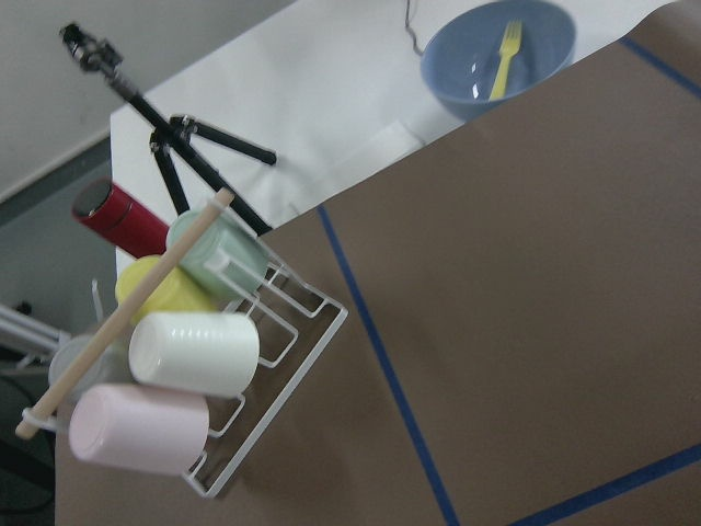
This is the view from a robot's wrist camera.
What's the spatial distance between point (360, 503) and point (477, 278)?
Options: 8.1 inches | 44.4 inches | 14.3 inches | 25.2 inches
-> 8.1 inches
If I'm looking through this camera, how far away is point (477, 389)?
Options: 15.7 inches | 29.8 inches
-> 15.7 inches
Can you tell if point (677, 285) is more than 31 inches away from the camera?
Options: Yes | No
-> No
Is point (581, 156) more remote from the camera than point (360, 503)?
Options: No | Yes
-> Yes
Camera-to-point (428, 402) range?
Options: 16.1 inches | 34.0 inches
-> 16.1 inches
Which would the camera see as farther away: point (477, 278) or point (496, 115)?
Options: point (477, 278) | point (496, 115)
-> point (496, 115)
